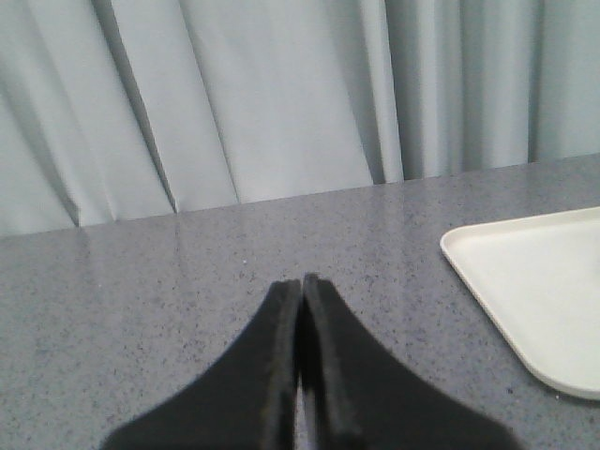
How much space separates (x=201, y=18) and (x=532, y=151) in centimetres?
48.7

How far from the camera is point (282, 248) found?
493 mm

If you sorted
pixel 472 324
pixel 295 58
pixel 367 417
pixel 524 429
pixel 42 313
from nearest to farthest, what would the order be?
pixel 367 417 → pixel 524 429 → pixel 472 324 → pixel 42 313 → pixel 295 58

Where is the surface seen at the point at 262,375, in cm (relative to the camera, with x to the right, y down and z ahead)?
(-0.6, 2.7, 7.3)

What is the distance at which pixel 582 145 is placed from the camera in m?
0.64

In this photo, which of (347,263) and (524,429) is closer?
(524,429)

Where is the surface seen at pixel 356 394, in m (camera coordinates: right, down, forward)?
(0.008, 0.028, 0.067)

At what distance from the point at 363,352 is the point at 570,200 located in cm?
50.7

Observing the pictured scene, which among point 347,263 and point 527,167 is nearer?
point 347,263

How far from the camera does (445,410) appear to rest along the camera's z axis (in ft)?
0.21

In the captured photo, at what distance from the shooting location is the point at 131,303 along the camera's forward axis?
0.43 meters

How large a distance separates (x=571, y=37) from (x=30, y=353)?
70.0cm

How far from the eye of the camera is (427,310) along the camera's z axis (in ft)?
1.16

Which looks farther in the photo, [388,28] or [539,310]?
[388,28]

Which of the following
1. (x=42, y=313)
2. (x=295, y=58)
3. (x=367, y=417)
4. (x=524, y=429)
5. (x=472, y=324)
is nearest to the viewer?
(x=367, y=417)

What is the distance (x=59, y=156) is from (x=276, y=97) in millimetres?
301

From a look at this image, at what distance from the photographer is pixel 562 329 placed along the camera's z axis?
1.012 feet

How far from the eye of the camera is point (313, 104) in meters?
0.60

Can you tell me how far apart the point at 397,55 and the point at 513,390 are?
18.06 inches

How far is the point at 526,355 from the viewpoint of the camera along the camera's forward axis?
10.75 inches

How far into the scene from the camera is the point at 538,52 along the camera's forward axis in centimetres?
61.7

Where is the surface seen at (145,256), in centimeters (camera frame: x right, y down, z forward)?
(-17.6, 6.0, 52.5)

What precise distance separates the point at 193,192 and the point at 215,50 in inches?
7.49
